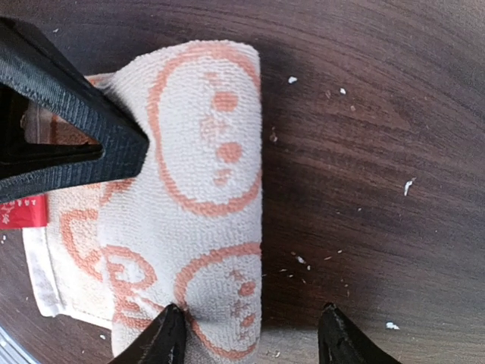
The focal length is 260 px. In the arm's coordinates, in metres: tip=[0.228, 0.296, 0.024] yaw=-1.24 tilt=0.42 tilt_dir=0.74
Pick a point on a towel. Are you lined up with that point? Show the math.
Towel: at (170, 233)
Going straight down, the gripper lands at: (250, 318)
Gap right in the picture ≈ -0.024 m
Gap up in the picture ≈ 0.038 m
Picture right, in the arm's axes = (cos(yaw), sin(yaw)) = (cos(-1.24), sin(-1.24)) = (0.325, -0.946)
Picture up, in the arm's axes = (-sin(yaw), cos(yaw)) = (0.946, 0.325)
Move = gap right × picture right + gap up × picture up = -0.024 × (0.325, -0.946) + 0.038 × (0.946, 0.325) = (0.028, 0.035) m
Target = tip + move = (0.228, 0.296) + (0.028, 0.035) = (0.256, 0.331) m
Distance to move = √(0.028² + 0.035²) = 0.045 m
Lined up (within 0.02 m)? 0.045 ≥ 0.02, so no
